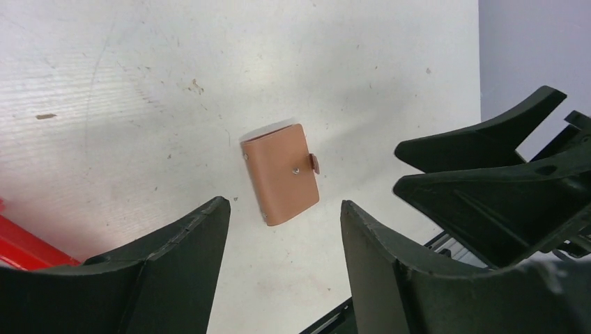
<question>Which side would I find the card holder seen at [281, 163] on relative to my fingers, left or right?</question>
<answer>left</answer>
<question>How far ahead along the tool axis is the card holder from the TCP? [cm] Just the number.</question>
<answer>14.9</answer>
